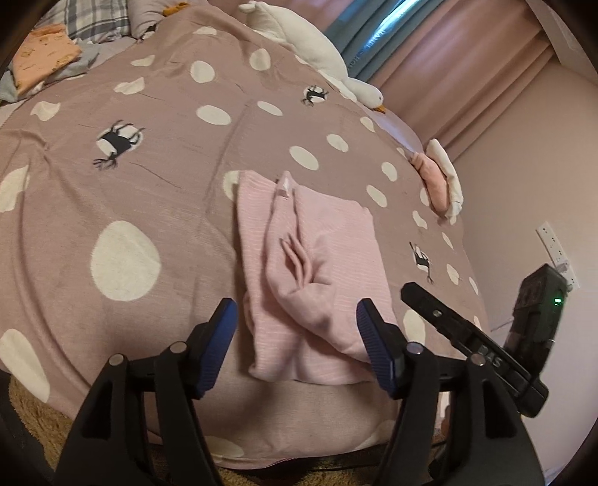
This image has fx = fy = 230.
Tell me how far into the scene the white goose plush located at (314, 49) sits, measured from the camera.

0.570 m.

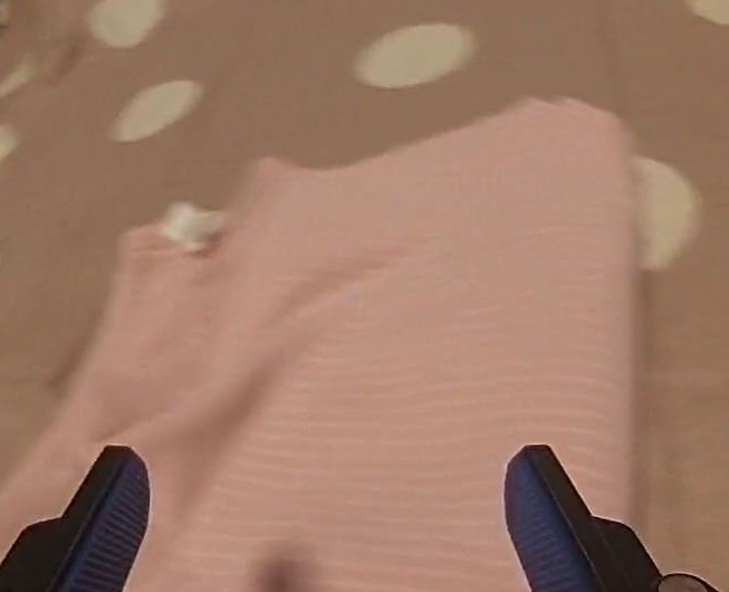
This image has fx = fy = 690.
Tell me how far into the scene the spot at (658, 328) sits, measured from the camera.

0.210 m.

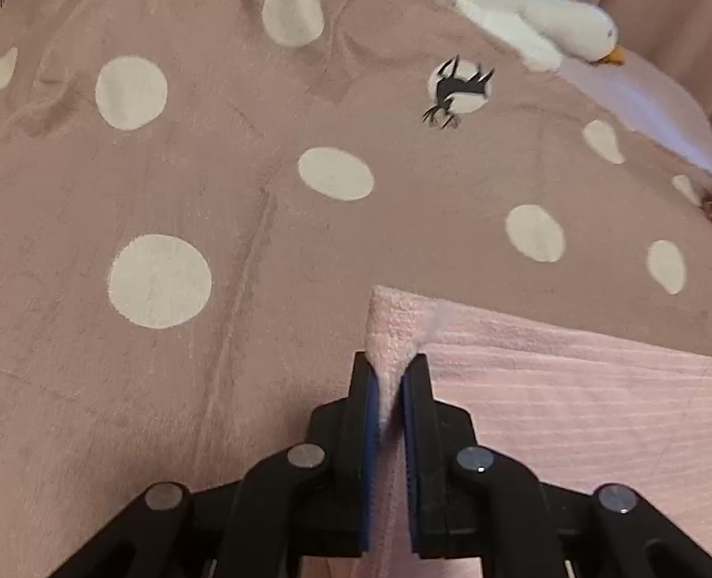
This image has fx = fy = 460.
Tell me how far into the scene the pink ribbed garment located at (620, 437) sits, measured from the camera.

0.152 m.

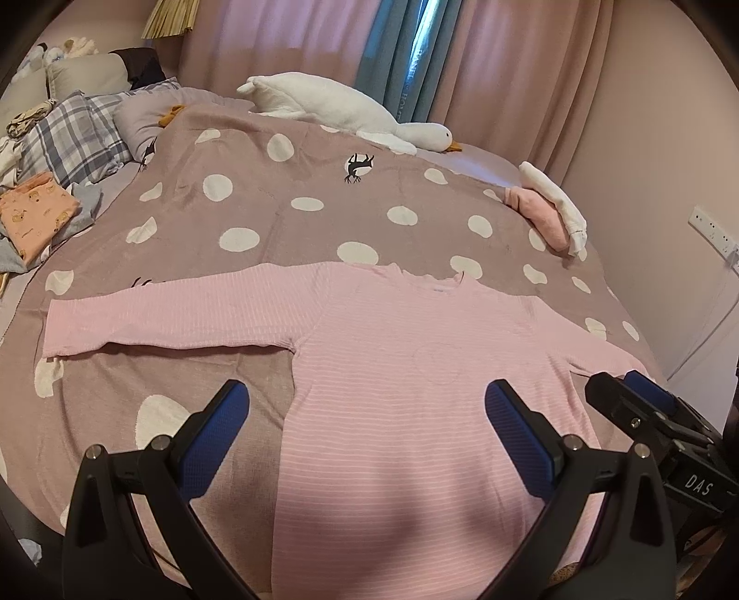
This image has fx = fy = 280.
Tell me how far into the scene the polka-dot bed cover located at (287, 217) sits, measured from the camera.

0.486 m.

